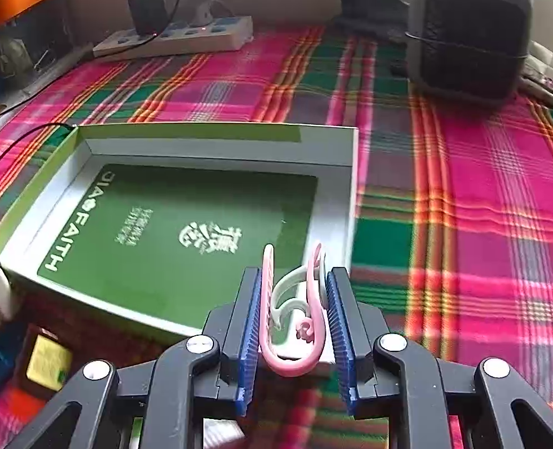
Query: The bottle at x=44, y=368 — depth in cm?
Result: 14.2 cm
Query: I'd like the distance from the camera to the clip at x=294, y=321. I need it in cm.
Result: 12.2 cm
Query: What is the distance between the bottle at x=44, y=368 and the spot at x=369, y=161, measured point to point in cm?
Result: 25.7 cm
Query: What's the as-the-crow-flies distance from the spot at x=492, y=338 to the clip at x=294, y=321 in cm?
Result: 11.9 cm
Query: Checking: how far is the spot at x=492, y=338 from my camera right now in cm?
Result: 15.4 cm
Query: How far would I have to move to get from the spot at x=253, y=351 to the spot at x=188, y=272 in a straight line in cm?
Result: 12.1 cm
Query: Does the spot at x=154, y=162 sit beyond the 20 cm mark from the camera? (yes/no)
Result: yes
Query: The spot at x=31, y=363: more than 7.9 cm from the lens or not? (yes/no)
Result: yes
